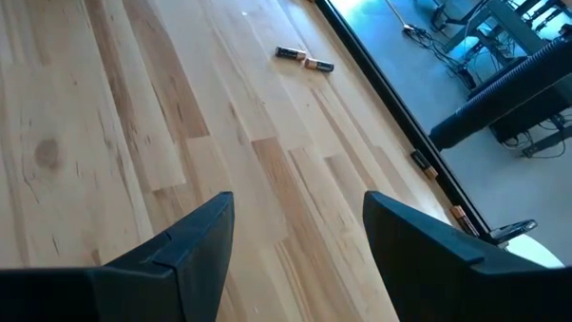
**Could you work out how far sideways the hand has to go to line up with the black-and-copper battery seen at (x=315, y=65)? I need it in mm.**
Looks like 55 millimetres right.

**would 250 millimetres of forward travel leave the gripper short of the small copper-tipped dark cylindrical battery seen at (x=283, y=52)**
yes

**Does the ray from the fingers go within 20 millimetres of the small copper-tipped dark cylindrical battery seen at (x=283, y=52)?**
no

